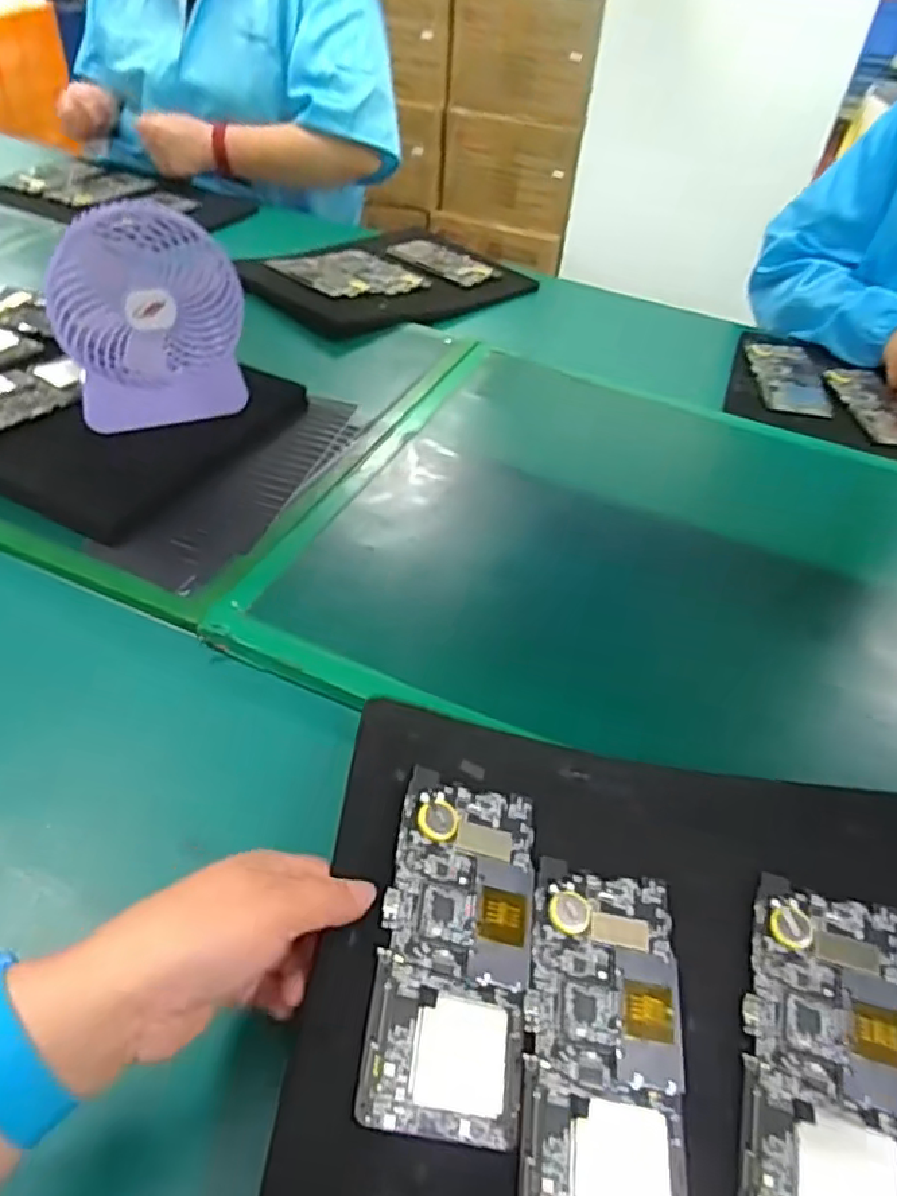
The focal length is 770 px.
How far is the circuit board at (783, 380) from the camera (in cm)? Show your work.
Edges: (744, 343), (832, 416)
Real size ≈ 13.1 cm
Size in the image = √((832 − 744)² + (416 − 343)²) = 114 px
Distance from the camera = focal length × real size ÷ size in the image = 770 × 13.1 ÷ 114 = 88.5 cm
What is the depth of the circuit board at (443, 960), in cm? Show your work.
Edges: (482, 792), (435, 1142)
Real size ≈ 16.8 cm
Size in the image = √((482 − 435)² + (1142 − 792)²) = 353 px
Distance from the camera = focal length × real size ÷ size in the image = 770 × 16.8 ÷ 353 = 36.6 cm
